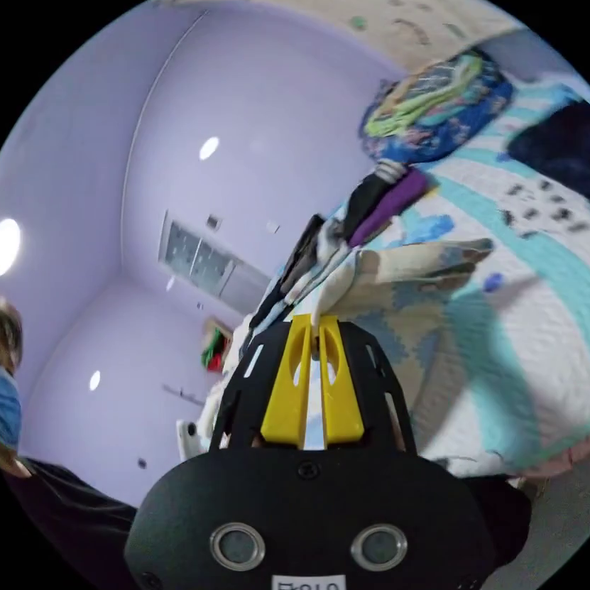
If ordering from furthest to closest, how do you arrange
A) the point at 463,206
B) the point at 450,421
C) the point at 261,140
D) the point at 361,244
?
the point at 261,140, the point at 361,244, the point at 463,206, the point at 450,421

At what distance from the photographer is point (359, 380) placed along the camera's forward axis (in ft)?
0.24

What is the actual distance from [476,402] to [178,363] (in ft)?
11.29

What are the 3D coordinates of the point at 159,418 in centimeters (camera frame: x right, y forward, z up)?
(-196.4, 213.7, -164.8)

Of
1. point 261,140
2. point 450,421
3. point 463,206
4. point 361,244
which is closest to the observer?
point 450,421

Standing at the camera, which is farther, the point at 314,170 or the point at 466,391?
the point at 314,170

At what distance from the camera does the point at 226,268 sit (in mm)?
2404

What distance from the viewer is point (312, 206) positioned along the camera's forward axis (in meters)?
1.80

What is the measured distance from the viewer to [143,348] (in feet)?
8.43

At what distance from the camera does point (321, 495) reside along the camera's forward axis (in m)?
0.03

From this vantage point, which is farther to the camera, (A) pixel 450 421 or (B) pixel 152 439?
(B) pixel 152 439

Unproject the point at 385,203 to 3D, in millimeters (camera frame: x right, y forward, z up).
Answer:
(303, 619, 324)

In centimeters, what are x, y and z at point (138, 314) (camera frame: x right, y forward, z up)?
(-259.3, 278.3, -25.2)

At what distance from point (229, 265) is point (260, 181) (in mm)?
1060

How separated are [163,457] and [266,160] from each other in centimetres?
366.7

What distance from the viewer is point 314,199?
5.762 ft

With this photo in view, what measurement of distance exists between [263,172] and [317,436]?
1.97m

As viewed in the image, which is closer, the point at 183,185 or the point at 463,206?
the point at 463,206

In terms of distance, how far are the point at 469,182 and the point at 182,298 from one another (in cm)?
345.3

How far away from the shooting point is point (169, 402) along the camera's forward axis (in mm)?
2346

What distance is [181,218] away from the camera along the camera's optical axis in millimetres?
2075

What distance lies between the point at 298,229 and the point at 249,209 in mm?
531

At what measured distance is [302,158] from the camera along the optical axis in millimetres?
1551
